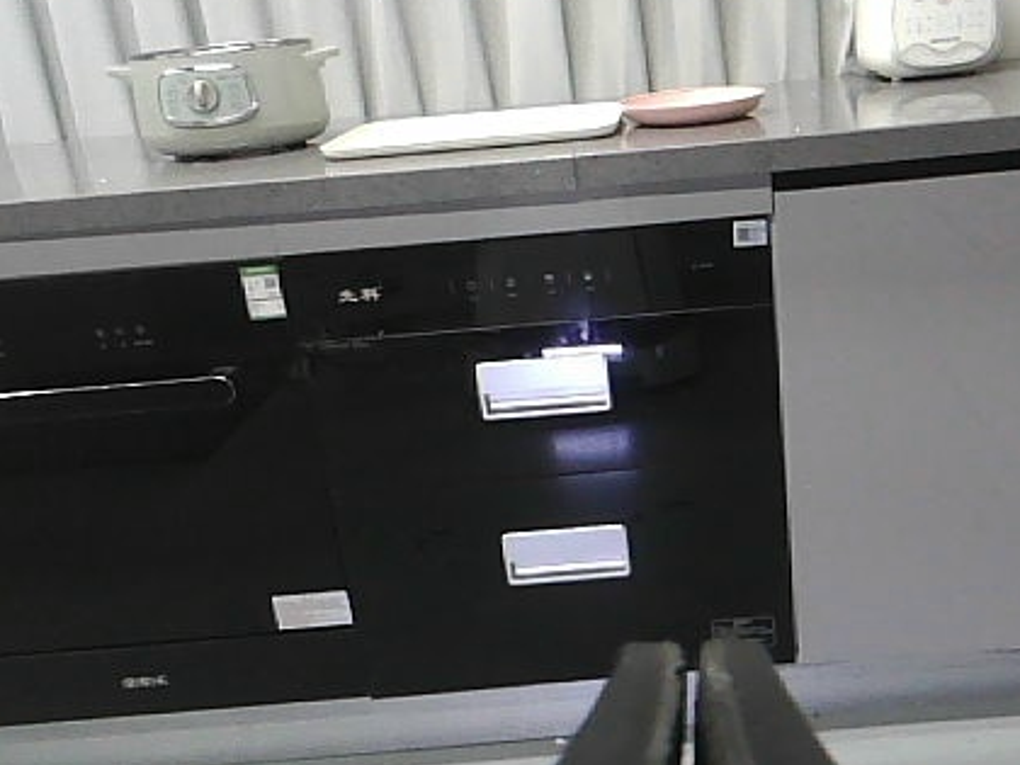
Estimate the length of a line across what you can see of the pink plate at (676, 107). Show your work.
Actual span ≈ 17.1 cm
Endpoints: (625, 110), (758, 103)
Span in pixels = √((758 − 625)² + (110 − 103)²) = 133 px
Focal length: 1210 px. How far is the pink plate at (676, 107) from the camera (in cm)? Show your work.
Distance = focal length × actual span / span in pixels = 1210 × 17.1 / 133 = 155.6 cm
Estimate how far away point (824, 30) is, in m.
1.956
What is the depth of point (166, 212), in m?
1.410
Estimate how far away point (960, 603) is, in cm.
163.1
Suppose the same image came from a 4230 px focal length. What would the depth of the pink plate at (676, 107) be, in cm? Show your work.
Distance = focal length × actual span / span in pixels = 4230 × 17.1 / 133 = 543.9 cm
